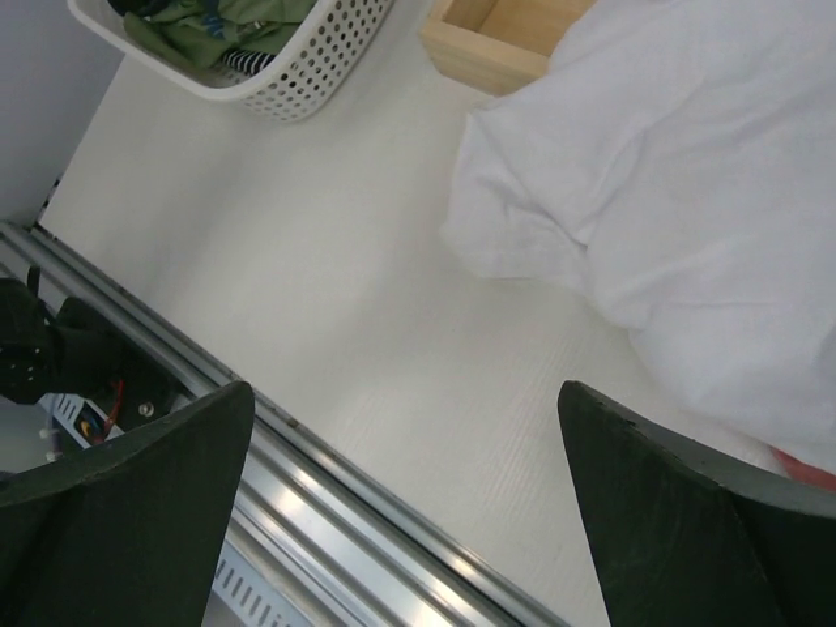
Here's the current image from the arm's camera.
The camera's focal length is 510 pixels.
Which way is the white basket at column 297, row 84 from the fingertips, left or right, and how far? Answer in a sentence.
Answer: In the left-right direction, the white basket at column 297, row 84 is displaced from the claw by 9.5 cm to the left.
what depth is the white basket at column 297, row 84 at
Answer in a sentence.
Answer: The white basket at column 297, row 84 has a depth from the camera of 42.0 cm.
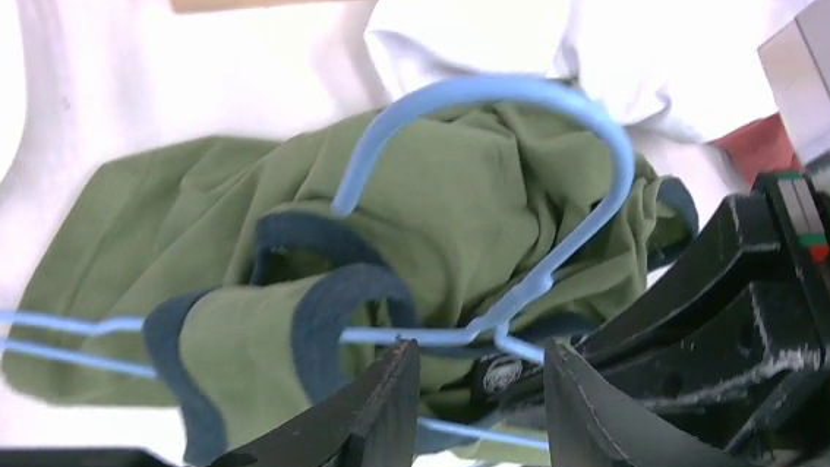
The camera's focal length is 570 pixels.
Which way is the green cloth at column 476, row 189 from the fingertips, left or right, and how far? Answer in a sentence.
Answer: In the left-right direction, the green cloth at column 476, row 189 is displaced from the claw by 0.2 cm to the left.
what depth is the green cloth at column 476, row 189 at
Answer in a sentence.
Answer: The green cloth at column 476, row 189 has a depth from the camera of 28.7 cm.
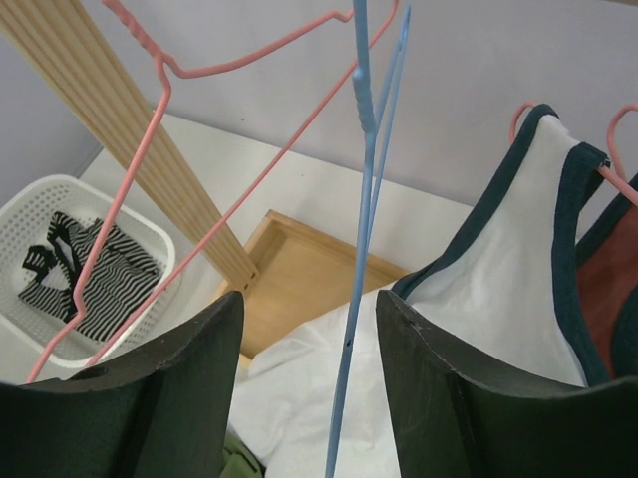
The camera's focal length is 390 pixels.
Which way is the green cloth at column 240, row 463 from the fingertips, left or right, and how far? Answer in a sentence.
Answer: In the left-right direction, the green cloth at column 240, row 463 is displaced from the claw by 9.4 cm to the left.
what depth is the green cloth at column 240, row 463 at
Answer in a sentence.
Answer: The green cloth at column 240, row 463 has a depth from the camera of 48.2 cm.
